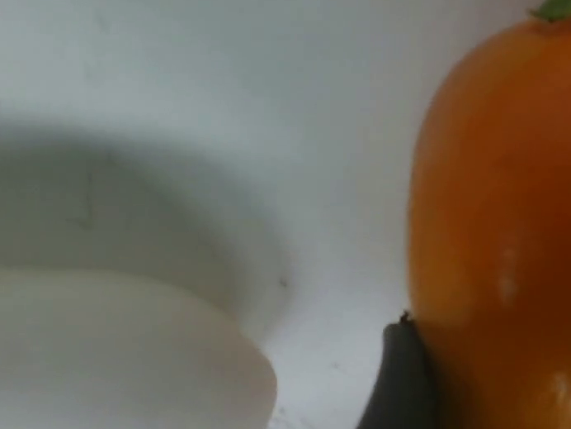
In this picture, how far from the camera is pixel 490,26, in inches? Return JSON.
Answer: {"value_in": 5.0}
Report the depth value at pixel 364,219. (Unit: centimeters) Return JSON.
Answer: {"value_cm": 14.4}
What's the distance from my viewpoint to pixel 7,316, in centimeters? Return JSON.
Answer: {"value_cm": 12.7}
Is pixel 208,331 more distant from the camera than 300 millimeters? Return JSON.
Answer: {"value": false}
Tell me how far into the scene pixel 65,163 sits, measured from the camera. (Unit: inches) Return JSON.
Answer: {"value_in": 5.7}
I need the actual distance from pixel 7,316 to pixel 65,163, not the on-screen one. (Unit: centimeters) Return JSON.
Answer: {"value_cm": 3.2}
